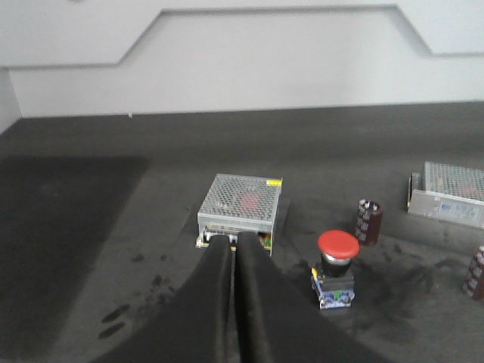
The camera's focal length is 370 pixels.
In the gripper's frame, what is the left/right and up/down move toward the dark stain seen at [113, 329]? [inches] You'd move 4.6 in left and 8.6 in down.
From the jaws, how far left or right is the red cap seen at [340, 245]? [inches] It comes to 4.2 in right.
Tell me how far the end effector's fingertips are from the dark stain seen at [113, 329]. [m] 0.310 m away.
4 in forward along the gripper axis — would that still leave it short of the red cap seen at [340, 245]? yep
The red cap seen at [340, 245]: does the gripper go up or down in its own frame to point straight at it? The gripper should go down.
